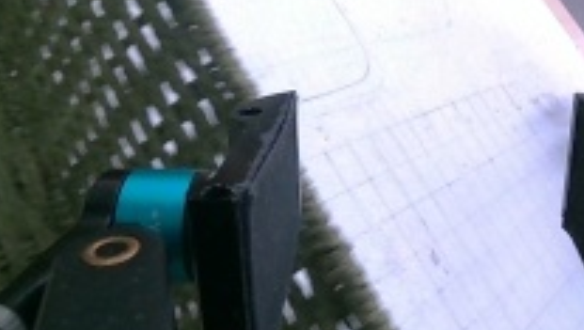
Query: what is distance of the spot at [165, 35] to the camera
No need to be exact.
Result: approx. 17 centimeters
Query: Estimate how far from the lens the spot at [134, 4] is. No need to be exact.
Result: approx. 18 centimeters
Query: Give the depth of the spot at [469, 57] relative to the camera. No need to be exact.
Result: approx. 47 centimeters
Query: What depth would a depth sensor at the camera report for the white mat at [441, 125]? No need to be exact.
Result: approx. 40 centimeters
